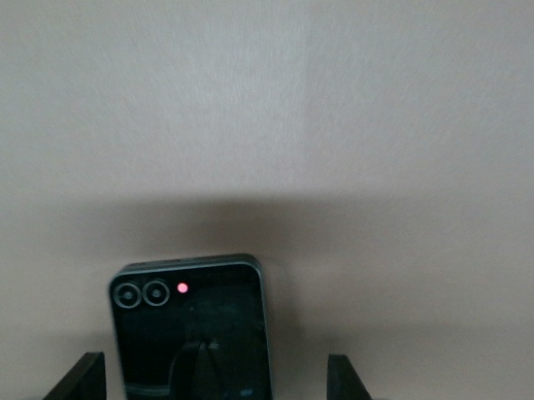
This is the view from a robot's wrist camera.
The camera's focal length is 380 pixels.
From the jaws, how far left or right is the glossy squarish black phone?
Left by 0.5 inches
